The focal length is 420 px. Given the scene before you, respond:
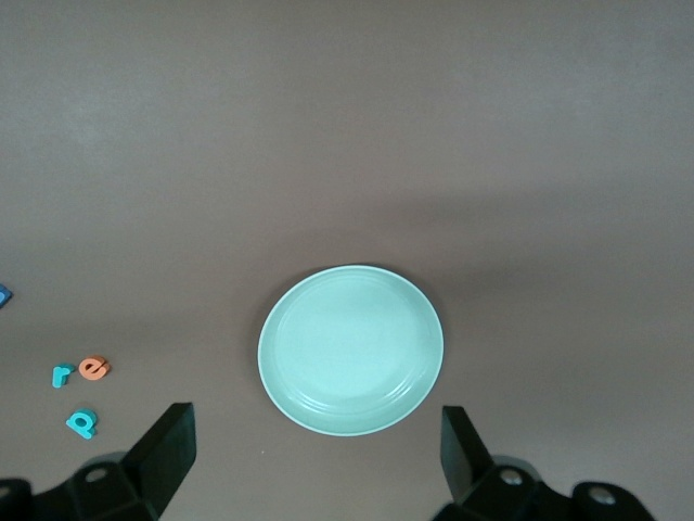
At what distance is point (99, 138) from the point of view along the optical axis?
15.32 inches

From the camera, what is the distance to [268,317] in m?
0.424

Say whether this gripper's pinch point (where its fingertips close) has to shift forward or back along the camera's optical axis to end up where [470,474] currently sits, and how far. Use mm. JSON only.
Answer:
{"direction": "back", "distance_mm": 49}

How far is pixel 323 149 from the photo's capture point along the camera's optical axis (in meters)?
0.411

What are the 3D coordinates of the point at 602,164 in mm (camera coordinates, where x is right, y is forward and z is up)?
(269, 442, 104)

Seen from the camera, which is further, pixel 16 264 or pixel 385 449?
pixel 385 449

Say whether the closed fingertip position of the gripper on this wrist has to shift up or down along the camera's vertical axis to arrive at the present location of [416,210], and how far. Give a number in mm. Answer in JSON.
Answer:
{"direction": "up", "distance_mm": 114}

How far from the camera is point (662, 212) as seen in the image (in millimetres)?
463

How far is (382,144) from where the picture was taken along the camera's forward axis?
415 millimetres

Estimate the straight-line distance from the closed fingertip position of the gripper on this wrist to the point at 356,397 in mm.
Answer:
334

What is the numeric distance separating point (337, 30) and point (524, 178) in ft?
0.778

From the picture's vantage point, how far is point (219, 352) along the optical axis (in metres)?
0.457

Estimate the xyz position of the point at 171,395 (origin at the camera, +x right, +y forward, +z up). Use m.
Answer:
(-0.198, 0.464, -0.148)

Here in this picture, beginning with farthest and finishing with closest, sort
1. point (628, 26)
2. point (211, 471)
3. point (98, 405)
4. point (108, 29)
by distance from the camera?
1. point (211, 471)
2. point (98, 405)
3. point (628, 26)
4. point (108, 29)

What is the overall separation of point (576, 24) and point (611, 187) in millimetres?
169

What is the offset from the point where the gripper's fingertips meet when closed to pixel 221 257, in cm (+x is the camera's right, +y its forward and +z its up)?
(-12.0, 26.6, 6.4)

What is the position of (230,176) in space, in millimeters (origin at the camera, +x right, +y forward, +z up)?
(-117, 409, 84)

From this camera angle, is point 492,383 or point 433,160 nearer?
point 433,160

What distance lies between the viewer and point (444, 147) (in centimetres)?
42.2

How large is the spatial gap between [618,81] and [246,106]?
37.3cm

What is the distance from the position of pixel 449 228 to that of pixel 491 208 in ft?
0.161

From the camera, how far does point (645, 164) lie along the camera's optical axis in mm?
447

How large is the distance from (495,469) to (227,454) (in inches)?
17.94

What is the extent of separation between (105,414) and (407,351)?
343 mm

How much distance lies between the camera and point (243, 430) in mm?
485

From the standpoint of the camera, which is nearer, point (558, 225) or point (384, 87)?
point (384, 87)

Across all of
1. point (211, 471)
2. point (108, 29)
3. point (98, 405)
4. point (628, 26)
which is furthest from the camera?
point (211, 471)
